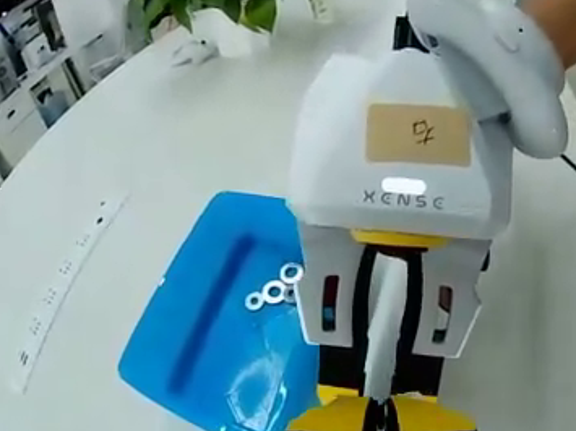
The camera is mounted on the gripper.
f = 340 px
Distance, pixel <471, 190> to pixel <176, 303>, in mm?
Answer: 229 mm
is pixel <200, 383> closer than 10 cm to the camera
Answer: Nope
